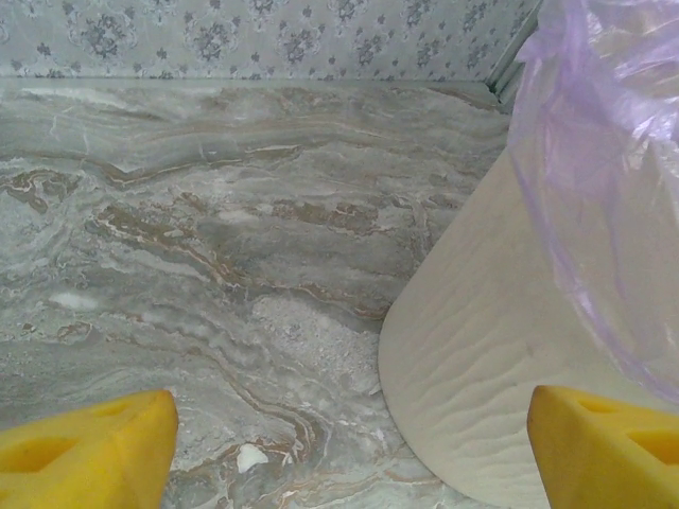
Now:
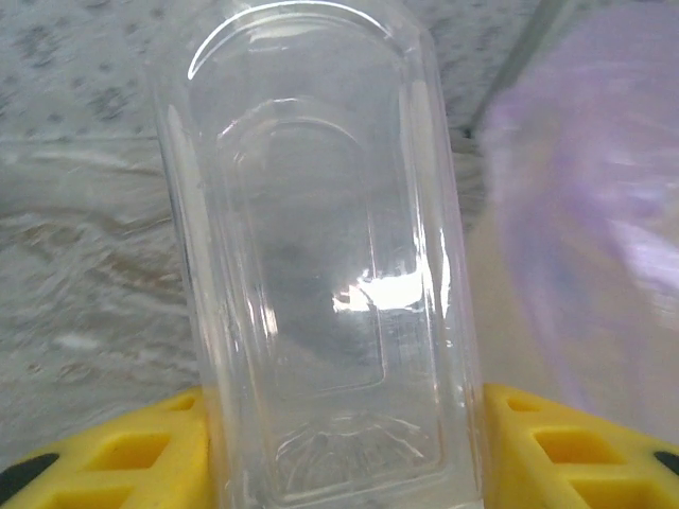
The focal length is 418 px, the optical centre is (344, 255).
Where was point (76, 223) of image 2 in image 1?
[72, 169]
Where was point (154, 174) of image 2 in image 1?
[156, 118]
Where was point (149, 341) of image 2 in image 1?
[153, 303]
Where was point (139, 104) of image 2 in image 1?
[138, 37]
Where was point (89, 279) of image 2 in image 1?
[87, 232]
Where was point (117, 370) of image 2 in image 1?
[119, 333]
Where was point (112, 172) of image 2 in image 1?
[110, 114]
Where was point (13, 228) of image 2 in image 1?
[1, 173]
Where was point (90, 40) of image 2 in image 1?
out of view
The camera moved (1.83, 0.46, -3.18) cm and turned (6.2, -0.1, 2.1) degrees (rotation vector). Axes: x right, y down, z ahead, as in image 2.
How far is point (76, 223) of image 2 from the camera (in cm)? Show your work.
Same point in image 1: (72, 169)
Lens distortion: small
With the camera's turn undone = (72, 169) rotated by (-6.2, 0.1, -2.1) degrees = (75, 225)
Disparity in y = 225 − 223 = 2 px, too small to triangulate
Depth ≈ 41.7 cm
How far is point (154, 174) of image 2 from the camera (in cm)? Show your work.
Same point in image 1: (156, 118)
Lens distortion: small
With the camera's turn undone = (156, 118) rotated by (-6.2, 0.1, -2.1) degrees = (158, 173)
Disparity in x = 158 − 154 = 4 px, too small to triangulate
Depth ≈ 49.4 cm
